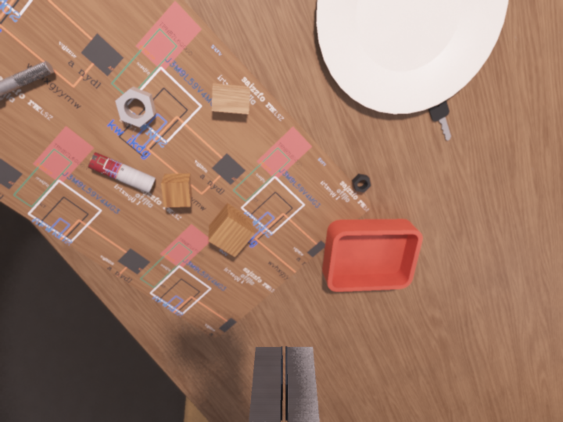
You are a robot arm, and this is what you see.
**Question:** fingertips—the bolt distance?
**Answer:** 36.4 centimetres

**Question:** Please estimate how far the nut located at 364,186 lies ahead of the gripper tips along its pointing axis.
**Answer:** 32.5 centimetres

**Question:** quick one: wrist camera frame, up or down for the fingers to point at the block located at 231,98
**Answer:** up

